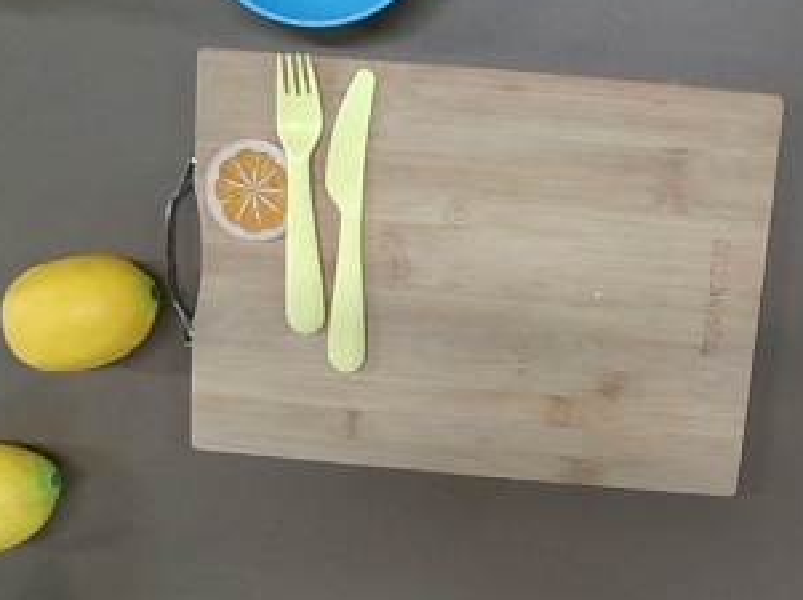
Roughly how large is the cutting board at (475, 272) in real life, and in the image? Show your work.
True size ≈ 32.4 cm
Endpoints: (201, 249), (762, 296)
Size in the image = √((762 − 201)² + (296 − 249)²) = 563 px
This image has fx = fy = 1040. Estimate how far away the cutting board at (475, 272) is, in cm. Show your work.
Depth = focal length × true size / size in the image = 1040 × 32.4 / 563 = 59.9 cm
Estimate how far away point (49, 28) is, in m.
0.586
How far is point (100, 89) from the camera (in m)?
0.592
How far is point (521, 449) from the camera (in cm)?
61.5
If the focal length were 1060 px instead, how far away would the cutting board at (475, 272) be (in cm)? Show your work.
Depth = focal length × true size / size in the image = 1060 × 32.4 / 563 = 61.0 cm
